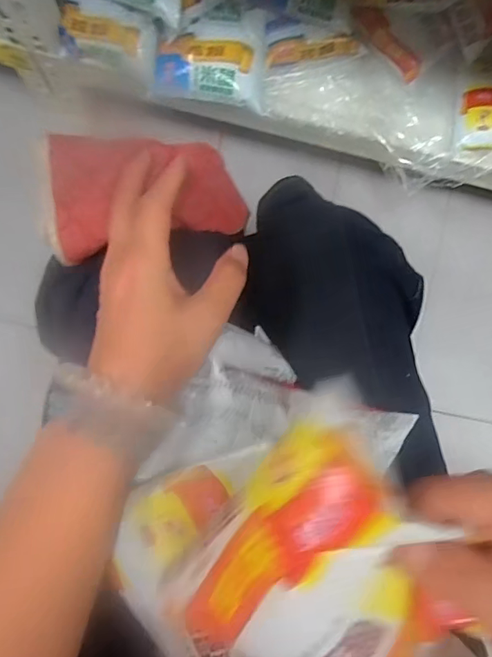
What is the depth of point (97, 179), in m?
0.276
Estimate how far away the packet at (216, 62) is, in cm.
54.3
